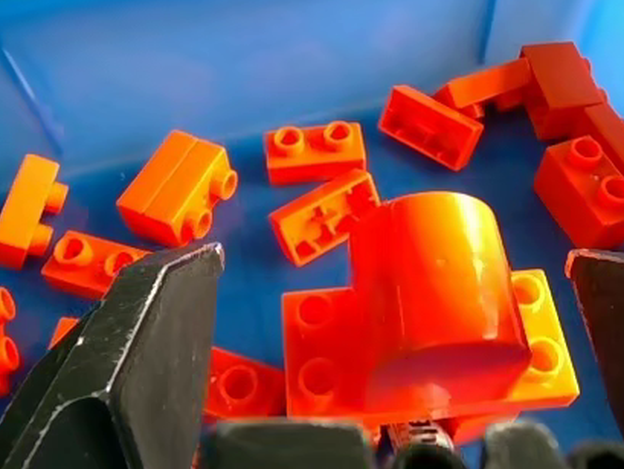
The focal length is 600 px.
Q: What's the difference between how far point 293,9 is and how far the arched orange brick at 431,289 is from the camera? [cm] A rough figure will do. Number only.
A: 8
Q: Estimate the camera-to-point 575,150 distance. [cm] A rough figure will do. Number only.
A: 18
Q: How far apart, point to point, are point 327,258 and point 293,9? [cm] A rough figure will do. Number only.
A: 7
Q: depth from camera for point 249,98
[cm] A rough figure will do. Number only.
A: 20
